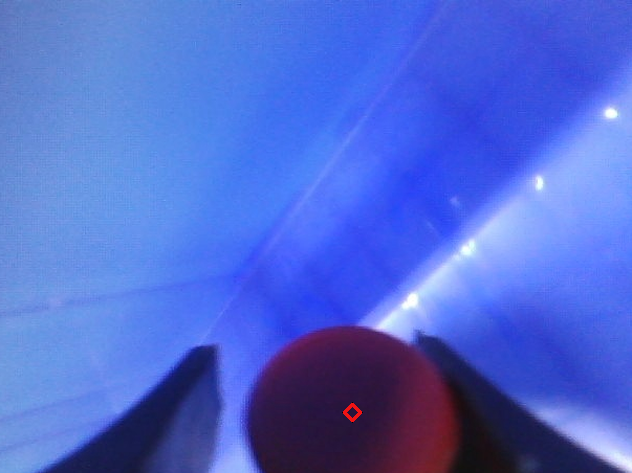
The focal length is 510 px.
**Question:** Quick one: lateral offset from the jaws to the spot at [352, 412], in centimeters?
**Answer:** Right 0.6 cm

